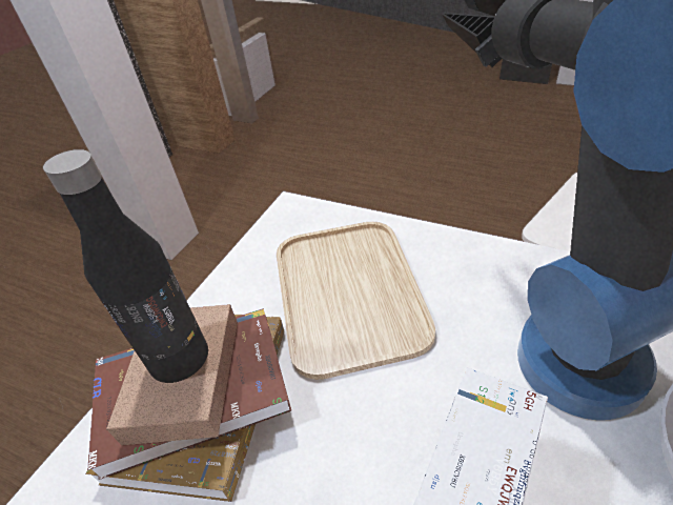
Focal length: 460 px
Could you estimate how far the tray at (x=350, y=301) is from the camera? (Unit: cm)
~62.4 cm
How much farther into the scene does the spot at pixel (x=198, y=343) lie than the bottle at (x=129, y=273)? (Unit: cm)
~9.1 cm
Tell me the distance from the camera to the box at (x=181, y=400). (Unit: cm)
~44.5 cm
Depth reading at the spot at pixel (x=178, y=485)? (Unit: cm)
~44.5 cm
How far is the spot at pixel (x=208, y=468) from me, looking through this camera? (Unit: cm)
~45.3 cm
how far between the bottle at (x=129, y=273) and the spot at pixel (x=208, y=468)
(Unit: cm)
~21.4 cm
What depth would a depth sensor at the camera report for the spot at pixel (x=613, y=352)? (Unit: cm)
~38.8 cm
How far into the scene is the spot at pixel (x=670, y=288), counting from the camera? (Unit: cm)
~39.2 cm
